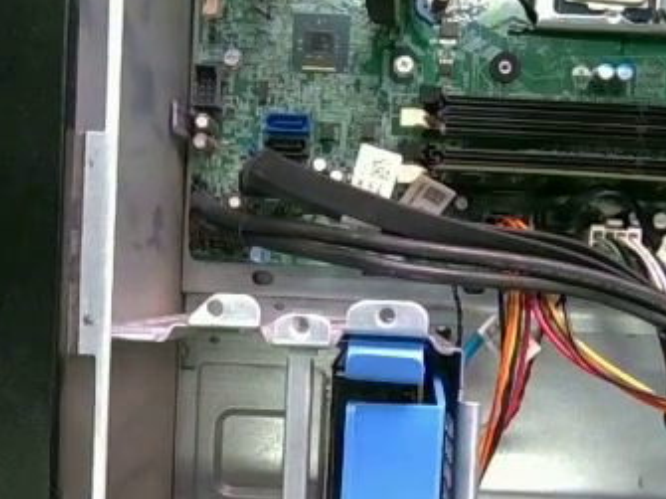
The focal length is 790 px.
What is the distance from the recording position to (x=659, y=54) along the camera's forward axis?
0.303 metres

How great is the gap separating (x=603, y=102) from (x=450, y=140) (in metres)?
0.060

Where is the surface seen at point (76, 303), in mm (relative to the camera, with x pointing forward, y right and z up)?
(157, -51, -11)

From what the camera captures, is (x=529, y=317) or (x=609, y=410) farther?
(x=609, y=410)

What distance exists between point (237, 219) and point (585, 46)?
151 millimetres

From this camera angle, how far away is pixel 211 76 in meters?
0.310

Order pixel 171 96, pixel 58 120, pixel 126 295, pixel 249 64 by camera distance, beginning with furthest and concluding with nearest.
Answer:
pixel 249 64 > pixel 171 96 > pixel 126 295 > pixel 58 120

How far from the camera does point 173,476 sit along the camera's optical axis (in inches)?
12.43

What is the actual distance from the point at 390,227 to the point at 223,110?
0.348 feet

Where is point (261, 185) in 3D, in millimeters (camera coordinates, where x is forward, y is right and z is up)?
(256, -23, 20)

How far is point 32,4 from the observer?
6.12 inches

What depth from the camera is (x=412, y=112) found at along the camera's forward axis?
0.956ft

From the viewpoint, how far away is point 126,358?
0.833 ft

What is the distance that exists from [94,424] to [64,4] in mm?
81

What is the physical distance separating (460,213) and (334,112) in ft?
0.205

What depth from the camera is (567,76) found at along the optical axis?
0.998 ft

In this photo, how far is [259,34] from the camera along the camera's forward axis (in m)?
0.312

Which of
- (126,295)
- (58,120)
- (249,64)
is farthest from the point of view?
(249,64)

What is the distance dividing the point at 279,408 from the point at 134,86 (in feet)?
0.456

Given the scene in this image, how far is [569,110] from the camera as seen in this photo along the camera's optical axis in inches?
11.74

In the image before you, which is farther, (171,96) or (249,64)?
(249,64)

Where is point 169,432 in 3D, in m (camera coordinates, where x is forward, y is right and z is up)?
(0.308, -0.064, -0.072)

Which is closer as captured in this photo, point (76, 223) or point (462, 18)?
point (76, 223)
